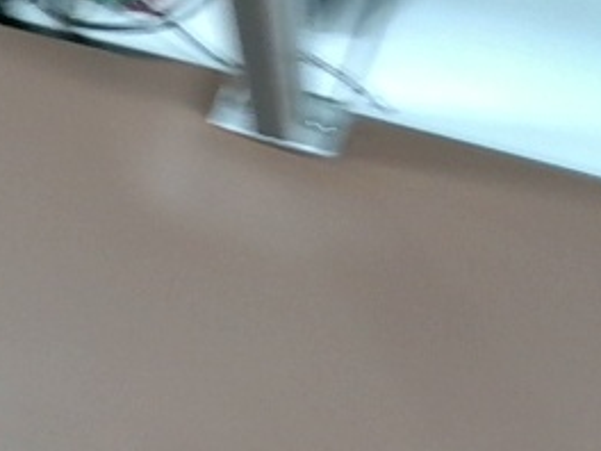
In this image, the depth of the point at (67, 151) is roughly 61.6cm.
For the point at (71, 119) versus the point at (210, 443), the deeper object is the point at (71, 119).
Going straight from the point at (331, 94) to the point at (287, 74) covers 9.6cm.
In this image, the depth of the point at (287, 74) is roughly 53.7cm.
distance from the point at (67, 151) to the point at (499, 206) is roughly 29.6cm
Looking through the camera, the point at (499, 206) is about 58.1cm away.
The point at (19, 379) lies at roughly 54.1cm from the camera.
